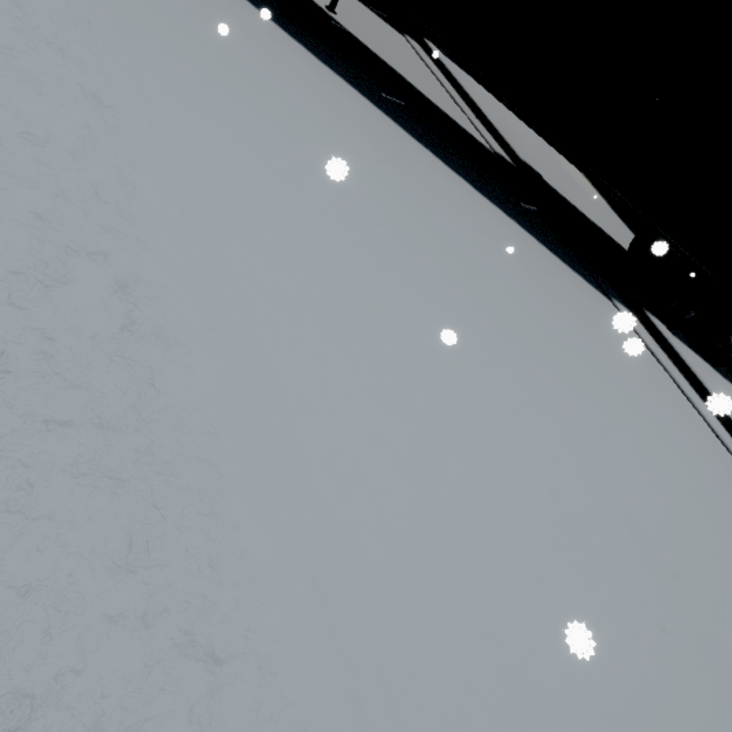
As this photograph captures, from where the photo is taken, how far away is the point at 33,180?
3.02 metres

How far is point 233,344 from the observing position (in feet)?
11.1

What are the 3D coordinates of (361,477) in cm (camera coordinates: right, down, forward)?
(-4, 83, 339)

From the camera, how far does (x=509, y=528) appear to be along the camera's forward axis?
3.97 m

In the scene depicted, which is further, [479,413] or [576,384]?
[576,384]

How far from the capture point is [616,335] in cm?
792

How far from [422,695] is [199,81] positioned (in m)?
6.36

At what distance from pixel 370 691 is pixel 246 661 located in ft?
2.66

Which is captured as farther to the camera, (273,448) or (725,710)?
(725,710)

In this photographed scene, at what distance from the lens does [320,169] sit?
5.48 m

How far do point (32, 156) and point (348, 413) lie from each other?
309 centimetres

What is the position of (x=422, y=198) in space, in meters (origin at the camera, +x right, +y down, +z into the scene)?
(0.88, -2.62, 6.67)

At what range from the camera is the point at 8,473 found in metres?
2.16

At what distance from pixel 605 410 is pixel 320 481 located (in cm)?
465

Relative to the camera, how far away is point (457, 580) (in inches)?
134

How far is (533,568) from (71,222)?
4538 millimetres

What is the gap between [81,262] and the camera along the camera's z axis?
2.92 metres

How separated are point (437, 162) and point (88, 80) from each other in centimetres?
566

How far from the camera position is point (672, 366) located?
8356 millimetres

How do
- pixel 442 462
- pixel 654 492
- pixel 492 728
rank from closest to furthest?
pixel 492 728
pixel 442 462
pixel 654 492

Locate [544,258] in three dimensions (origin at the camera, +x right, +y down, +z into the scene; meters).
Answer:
(3.32, -2.02, 8.12)

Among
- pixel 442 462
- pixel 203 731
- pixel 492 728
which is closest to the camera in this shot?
pixel 203 731
